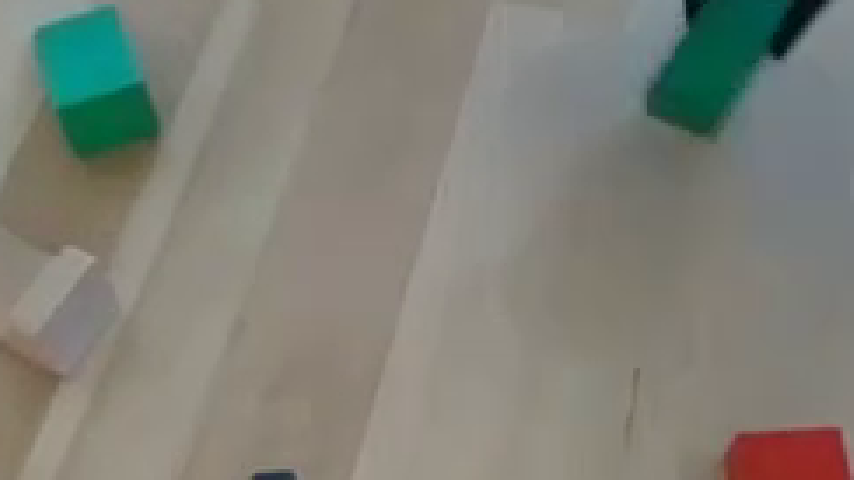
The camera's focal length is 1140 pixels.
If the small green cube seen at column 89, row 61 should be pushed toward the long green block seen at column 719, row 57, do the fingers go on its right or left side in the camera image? Left.
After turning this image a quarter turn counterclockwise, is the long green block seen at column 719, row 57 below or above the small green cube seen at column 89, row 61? Above.
